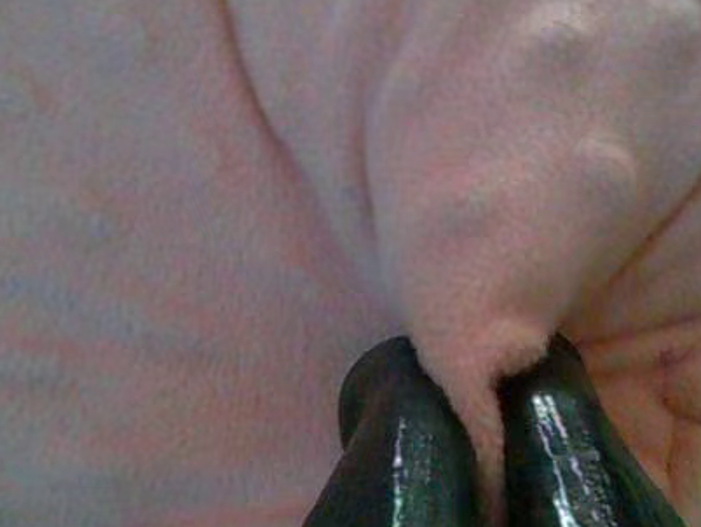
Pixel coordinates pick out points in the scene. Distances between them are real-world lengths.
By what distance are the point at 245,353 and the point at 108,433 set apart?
0.075 ft

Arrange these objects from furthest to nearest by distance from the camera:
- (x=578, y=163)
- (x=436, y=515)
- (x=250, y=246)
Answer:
1. (x=250, y=246)
2. (x=578, y=163)
3. (x=436, y=515)

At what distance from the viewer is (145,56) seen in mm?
103

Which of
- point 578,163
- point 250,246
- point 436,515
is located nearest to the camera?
point 436,515

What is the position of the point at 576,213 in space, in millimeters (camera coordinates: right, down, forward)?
(26, -6, 80)

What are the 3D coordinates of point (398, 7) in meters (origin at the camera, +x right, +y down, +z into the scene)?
(0.006, -0.031, 0.089)

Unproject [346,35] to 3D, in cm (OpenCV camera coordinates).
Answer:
(0.0, -2.9, 9.2)

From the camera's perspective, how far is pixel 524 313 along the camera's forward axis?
7.6 centimetres

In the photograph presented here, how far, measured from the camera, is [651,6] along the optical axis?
8.7cm

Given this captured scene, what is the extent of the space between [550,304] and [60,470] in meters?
0.074

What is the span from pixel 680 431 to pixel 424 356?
0.197 feet

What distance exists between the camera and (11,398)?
0.343ft

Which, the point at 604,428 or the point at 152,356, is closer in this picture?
the point at 604,428

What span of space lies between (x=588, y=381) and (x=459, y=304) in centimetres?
1.7

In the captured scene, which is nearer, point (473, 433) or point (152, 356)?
point (473, 433)

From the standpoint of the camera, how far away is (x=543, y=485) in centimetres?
6.1

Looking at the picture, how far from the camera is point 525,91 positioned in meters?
0.083

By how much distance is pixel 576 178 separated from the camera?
8.0 cm

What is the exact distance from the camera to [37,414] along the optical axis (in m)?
0.104

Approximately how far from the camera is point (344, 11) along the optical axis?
0.092m

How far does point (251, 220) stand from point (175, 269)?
0.043ft

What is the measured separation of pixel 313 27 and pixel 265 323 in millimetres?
41

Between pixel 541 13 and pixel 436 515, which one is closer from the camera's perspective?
pixel 436 515
